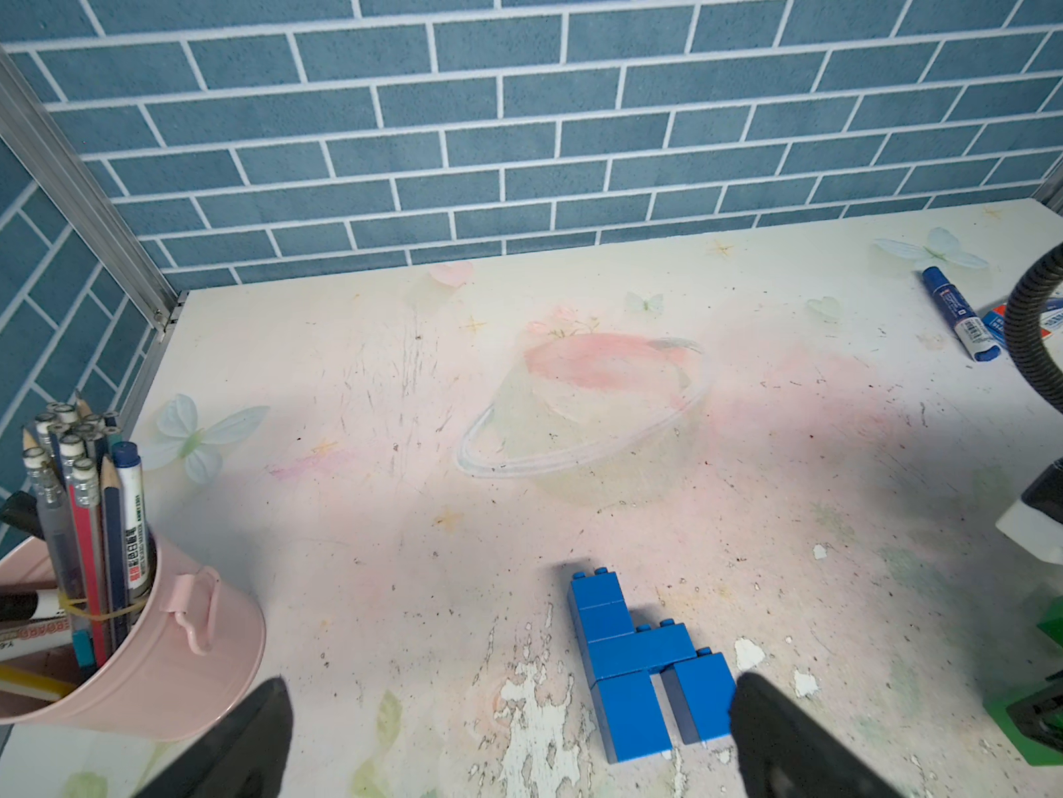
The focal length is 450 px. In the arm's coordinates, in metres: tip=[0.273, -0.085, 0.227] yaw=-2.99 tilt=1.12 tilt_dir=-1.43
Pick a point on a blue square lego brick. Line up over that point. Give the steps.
Blue square lego brick: pixel (699, 685)
Spot straight below the gripper: (510, 754)
Offset right in the picture ≈ 0.112 m
Offset up in the picture ≈ 0.028 m
Picture right, in the arm's axes = (cos(yaw), sin(yaw)) = (cos(-2.99), sin(-2.99)) = (-0.989, -0.151)
Picture up, in the arm's axes = (-sin(yaw), cos(yaw)) = (0.151, -0.989)
Move = offset right × picture right + offset up × picture up = 0.112 × (-0.989, -0.151) + 0.028 × (0.151, -0.989) = (-0.107, -0.045) m
Target = tip + move = (0.273, -0.085) + (-0.107, -0.045) = (0.166, -0.130) m
Distance to move = √((-0.107)² + (-0.045)²) = 0.116 m
Lined up before the move (within 0.02 m)? 0.116 ≥ 0.02, so no
